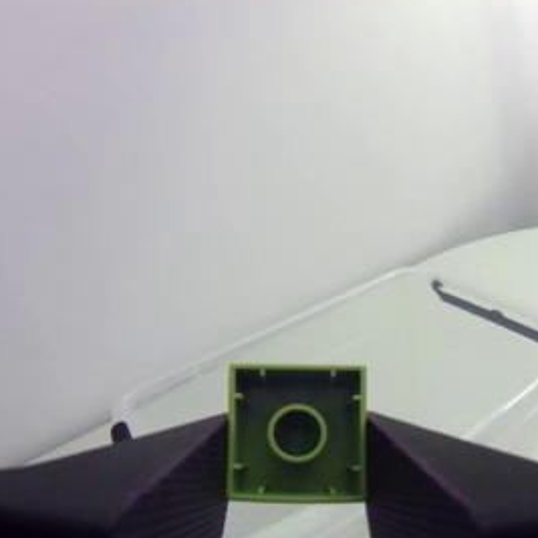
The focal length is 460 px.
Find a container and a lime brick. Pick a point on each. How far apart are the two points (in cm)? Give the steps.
Container: pixel (474, 321), depth ≈ 34.9 cm
Lime brick: pixel (297, 434), depth ≈ 10.5 cm
Difference across the image ≈ 14.5 cm
Depth difference = 34.9 - 10.5 = 24.4 cm
Distance = sqrt(difference across the image^2 + depth difference^2) = sqrt(14.5^2 + 24.4^2) = 28.4 cm
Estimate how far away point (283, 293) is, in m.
0.70
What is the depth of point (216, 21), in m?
0.52
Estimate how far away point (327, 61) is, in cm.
62.8
